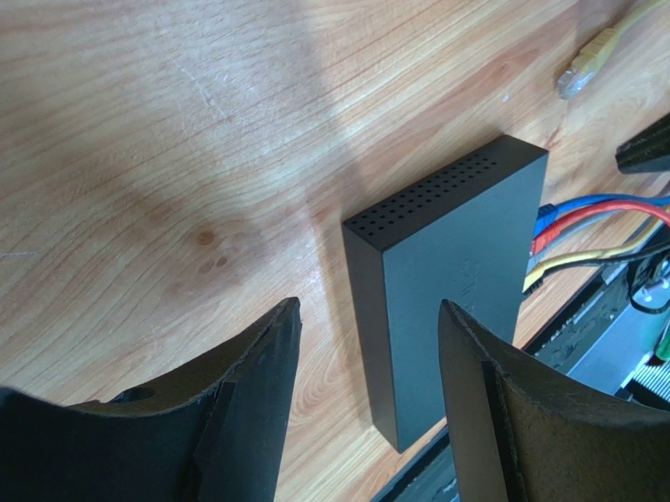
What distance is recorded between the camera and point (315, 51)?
136 mm

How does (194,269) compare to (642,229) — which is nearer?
(194,269)

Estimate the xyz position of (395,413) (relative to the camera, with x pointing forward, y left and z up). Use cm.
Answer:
(23.1, -3.1, -8.4)

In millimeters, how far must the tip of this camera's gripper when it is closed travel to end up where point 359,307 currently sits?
56

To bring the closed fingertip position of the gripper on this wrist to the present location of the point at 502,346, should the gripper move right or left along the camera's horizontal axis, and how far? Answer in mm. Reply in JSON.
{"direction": "right", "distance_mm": 28}

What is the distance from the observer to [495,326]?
0.254 meters

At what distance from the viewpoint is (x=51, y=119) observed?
10.7 centimetres

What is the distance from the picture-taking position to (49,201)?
115 mm

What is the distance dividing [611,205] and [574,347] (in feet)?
0.758

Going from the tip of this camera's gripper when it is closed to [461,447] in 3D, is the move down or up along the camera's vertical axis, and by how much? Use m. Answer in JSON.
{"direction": "down", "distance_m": 0.028}

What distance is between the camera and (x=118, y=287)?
13.6cm

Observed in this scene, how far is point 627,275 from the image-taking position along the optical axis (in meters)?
0.472

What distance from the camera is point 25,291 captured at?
0.122m

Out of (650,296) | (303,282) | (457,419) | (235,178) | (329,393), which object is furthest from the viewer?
(650,296)

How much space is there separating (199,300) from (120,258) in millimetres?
31

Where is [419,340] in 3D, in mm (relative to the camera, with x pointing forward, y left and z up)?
(208, -39, -42)

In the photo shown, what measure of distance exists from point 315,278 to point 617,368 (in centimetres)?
73.4

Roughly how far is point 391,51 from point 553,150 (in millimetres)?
144

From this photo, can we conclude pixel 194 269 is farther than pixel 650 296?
No

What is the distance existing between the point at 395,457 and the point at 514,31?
0.284 m

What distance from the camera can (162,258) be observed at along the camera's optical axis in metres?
0.140

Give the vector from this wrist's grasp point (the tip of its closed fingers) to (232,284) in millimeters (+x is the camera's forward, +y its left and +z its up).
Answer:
(12, 47, 9)

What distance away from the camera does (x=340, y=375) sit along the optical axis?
0.751ft

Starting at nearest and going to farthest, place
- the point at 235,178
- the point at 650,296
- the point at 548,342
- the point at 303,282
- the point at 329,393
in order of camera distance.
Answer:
the point at 235,178 → the point at 303,282 → the point at 329,393 → the point at 548,342 → the point at 650,296

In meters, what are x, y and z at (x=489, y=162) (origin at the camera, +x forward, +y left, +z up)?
(0.195, -0.068, 0.039)

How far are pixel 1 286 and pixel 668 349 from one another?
42.52 inches

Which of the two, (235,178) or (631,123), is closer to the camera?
(235,178)
